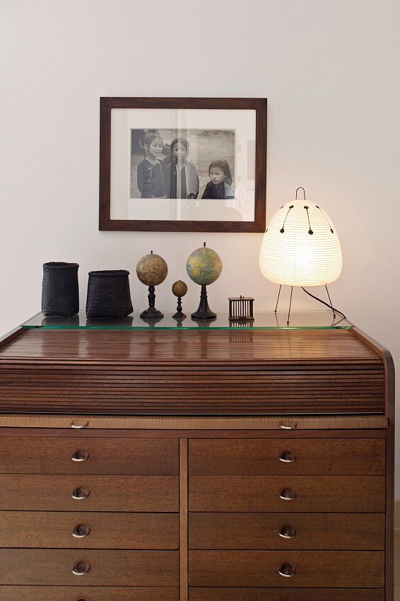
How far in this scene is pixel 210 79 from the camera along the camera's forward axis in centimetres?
234

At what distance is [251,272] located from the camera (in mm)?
2386

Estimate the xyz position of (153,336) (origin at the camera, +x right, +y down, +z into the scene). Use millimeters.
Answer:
(-141, 107, 1875)

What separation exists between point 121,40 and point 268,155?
26.8 inches

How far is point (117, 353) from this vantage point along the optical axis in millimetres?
1683

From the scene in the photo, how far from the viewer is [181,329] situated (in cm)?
194

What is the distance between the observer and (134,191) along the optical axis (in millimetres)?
2348

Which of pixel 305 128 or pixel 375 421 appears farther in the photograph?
pixel 305 128

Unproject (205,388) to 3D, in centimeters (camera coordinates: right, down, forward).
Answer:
(1, 23, 162)

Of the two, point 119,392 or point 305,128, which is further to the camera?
point 305,128

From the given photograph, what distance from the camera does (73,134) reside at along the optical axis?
236cm

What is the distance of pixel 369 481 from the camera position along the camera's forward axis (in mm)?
1623

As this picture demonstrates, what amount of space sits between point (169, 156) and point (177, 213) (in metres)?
0.21

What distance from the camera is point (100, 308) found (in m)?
2.06

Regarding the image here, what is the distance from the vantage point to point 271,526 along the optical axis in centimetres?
163

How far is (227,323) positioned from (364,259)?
0.69 m

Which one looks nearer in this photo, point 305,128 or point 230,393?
point 230,393

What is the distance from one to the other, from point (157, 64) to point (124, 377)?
128 cm

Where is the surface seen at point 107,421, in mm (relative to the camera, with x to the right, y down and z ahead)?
(-239, 313, 1612)

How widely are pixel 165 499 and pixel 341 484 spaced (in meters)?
0.46

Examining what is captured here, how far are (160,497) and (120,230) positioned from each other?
1.09m
